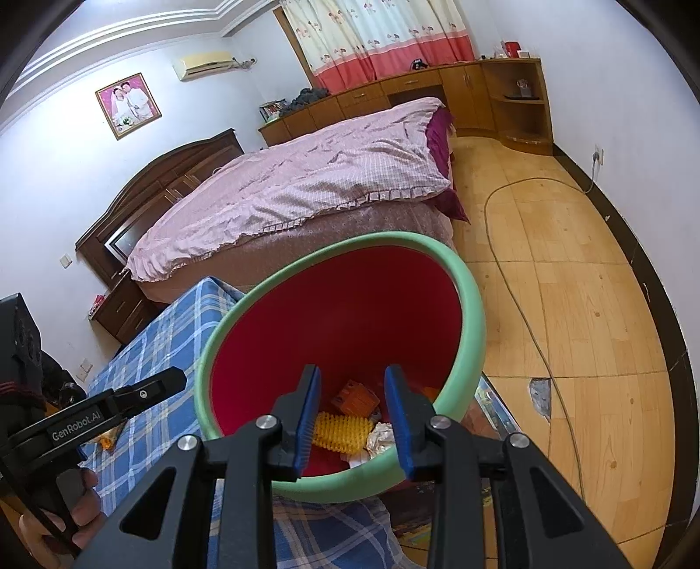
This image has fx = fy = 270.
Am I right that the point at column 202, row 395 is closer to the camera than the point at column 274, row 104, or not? yes
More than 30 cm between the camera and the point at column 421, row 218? yes
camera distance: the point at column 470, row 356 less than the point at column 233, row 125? yes
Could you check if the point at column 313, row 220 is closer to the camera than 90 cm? yes
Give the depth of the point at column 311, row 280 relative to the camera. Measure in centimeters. The point at column 311, row 280 sits about 30 cm away.
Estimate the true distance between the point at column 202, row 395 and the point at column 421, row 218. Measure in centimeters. approx 58 cm
